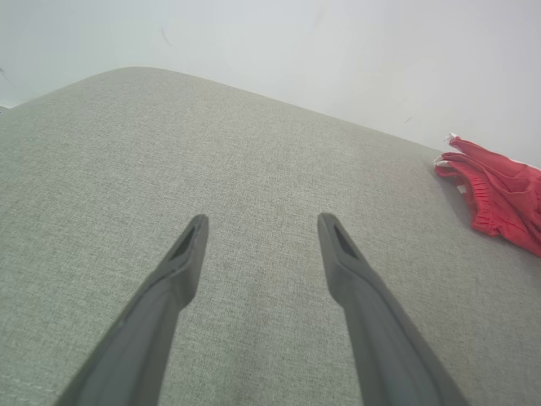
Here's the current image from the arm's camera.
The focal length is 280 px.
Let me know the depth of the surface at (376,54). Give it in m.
0.590 metres

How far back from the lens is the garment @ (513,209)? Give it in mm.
269 millimetres

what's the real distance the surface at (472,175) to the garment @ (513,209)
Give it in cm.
5.2 centimetres

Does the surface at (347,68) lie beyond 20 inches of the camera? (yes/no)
Yes

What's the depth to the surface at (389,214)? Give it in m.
0.270 metres

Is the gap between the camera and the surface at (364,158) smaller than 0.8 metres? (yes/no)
Yes

